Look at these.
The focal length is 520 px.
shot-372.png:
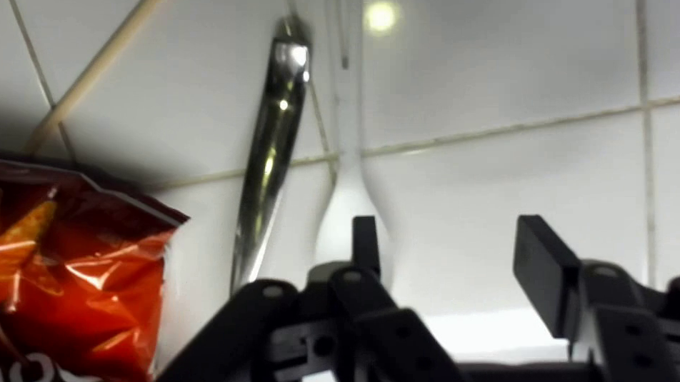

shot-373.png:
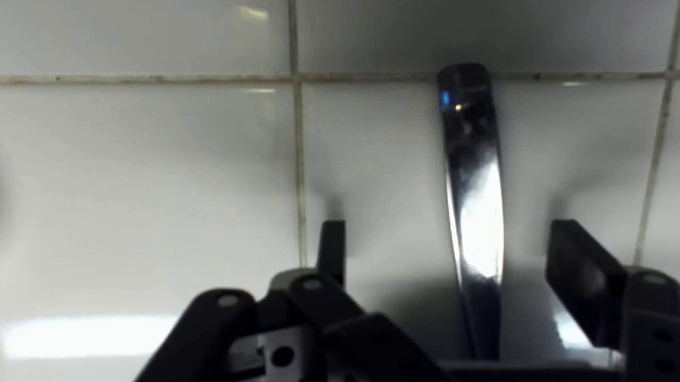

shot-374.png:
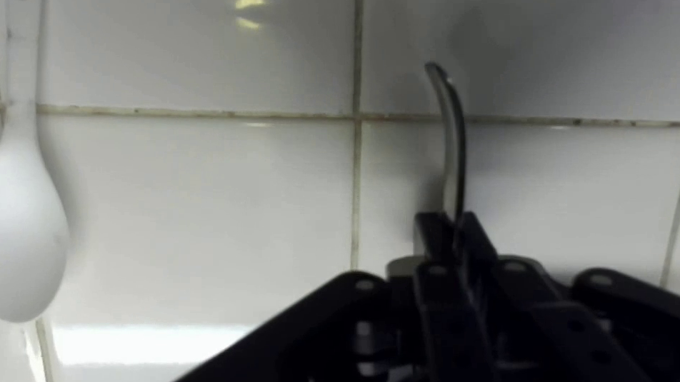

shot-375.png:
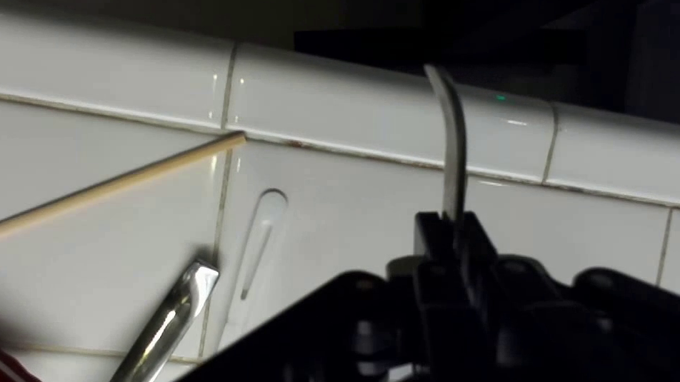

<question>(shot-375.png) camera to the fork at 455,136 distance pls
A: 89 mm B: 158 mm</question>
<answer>B</answer>
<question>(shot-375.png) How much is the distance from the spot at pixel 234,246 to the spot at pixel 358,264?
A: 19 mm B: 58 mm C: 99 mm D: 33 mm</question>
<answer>B</answer>
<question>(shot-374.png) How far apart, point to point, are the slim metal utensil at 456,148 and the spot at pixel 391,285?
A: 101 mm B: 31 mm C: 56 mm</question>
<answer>C</answer>
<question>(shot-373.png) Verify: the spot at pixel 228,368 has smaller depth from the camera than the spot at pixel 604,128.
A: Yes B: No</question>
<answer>A</answer>
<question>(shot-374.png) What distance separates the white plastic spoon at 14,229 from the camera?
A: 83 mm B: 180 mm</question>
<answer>B</answer>
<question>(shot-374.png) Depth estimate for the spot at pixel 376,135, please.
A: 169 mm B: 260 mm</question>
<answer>A</answer>
